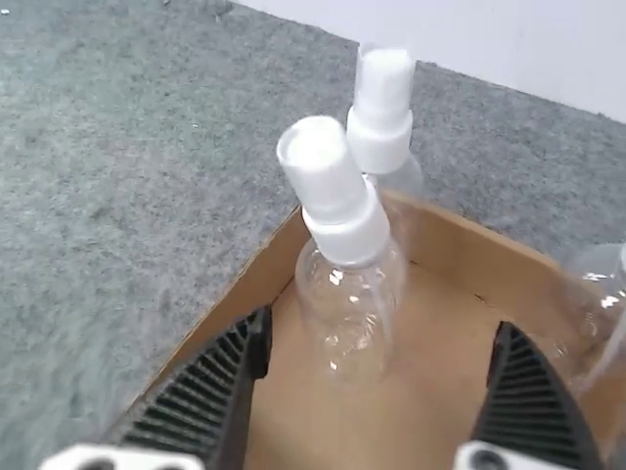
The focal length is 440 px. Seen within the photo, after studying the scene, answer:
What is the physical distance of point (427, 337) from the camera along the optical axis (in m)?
0.260

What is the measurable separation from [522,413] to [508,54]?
0.391m

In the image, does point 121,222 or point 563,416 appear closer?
point 563,416

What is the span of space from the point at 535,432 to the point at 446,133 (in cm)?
32.5

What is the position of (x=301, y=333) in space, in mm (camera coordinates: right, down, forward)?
(-12, 58, 263)

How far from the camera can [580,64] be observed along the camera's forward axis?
1.217 ft

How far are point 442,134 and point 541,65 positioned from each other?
0.370ft

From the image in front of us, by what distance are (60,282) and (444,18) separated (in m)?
0.377

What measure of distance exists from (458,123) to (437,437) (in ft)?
0.844

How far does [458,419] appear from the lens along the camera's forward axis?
23.7cm

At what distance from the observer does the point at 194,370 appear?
0.326ft

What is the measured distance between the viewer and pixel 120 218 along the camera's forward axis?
0.974ft

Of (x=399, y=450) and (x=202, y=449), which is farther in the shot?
(x=399, y=450)

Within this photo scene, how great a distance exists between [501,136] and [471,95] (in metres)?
0.054

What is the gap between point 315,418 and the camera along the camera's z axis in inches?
9.39

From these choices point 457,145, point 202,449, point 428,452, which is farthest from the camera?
point 457,145

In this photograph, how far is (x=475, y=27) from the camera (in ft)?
1.297

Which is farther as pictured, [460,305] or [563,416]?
[460,305]

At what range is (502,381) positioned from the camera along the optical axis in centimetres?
9.5

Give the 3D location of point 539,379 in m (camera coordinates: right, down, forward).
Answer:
(0.046, 0.030, 0.093)

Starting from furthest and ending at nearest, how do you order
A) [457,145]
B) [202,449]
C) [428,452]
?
1. [457,145]
2. [428,452]
3. [202,449]

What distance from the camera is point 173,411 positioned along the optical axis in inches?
3.44

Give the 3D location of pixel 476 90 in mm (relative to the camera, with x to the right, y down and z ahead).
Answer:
(141, -133, 403)
